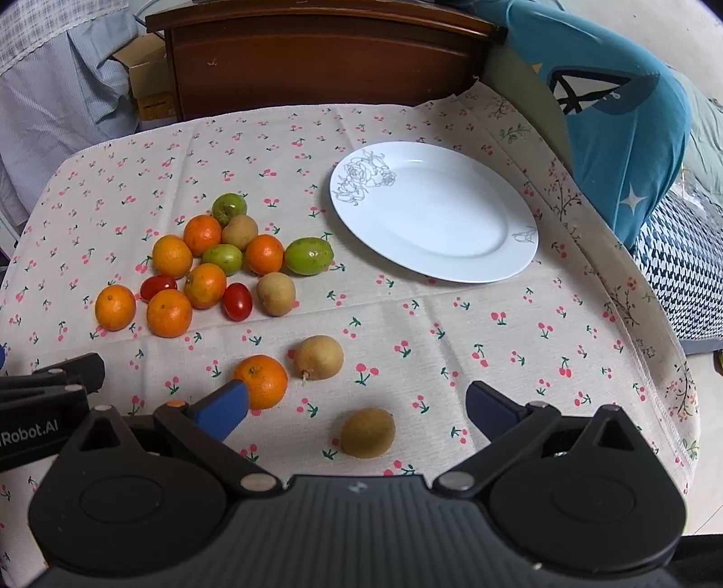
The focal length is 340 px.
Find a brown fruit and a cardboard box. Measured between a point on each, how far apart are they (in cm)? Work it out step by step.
Brown fruit: pixel (367, 431), depth: about 17.2 cm
Cardboard box: pixel (144, 56), depth: about 45.8 cm
Difference in the image plane: about 75.3 cm
Depth difference = 45.8 - 17.2 = 28.6 cm
Distance = sqrt(difference in the image plane^2 + depth difference^2) = sqrt(75.3^2 + 28.6^2) = 80.5 cm
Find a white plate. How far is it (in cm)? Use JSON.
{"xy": [430, 209], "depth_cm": 30.8}
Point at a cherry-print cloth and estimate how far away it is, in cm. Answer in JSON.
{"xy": [576, 334], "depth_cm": 24.7}
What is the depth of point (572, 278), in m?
0.276
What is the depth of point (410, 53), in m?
0.370
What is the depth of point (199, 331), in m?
0.211
